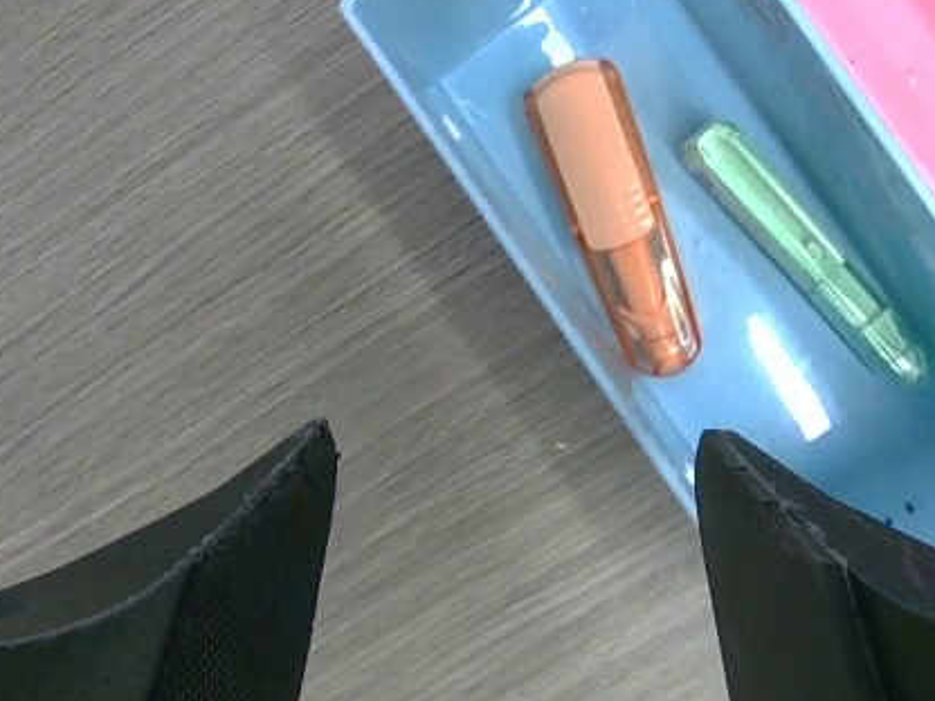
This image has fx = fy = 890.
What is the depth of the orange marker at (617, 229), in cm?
23.1
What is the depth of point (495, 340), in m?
0.249
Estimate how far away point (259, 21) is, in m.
0.252
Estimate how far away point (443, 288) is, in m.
0.250
